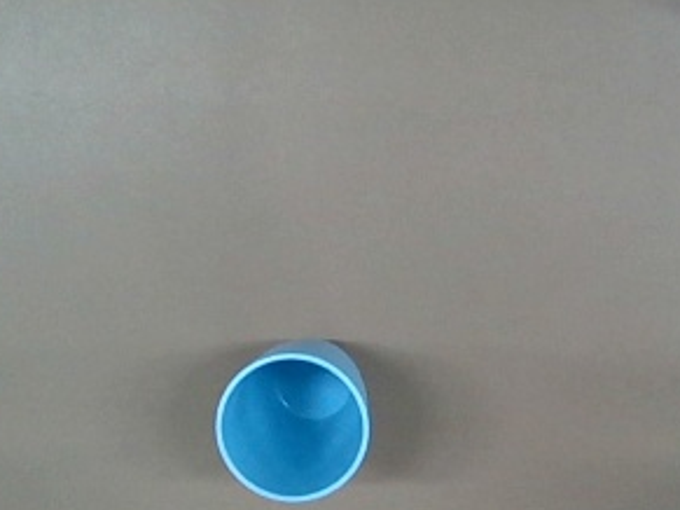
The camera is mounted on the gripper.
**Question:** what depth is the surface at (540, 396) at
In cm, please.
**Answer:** 55.5 cm, roughly.

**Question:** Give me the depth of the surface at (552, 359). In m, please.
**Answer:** 0.552 m.

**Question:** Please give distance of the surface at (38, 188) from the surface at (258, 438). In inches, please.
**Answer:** Just about 8.1 in.

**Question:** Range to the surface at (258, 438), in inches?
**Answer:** About 20.3 in.

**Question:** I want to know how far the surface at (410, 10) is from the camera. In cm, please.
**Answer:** Its depth is about 53.9 cm.

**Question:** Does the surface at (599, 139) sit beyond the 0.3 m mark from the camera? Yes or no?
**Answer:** yes

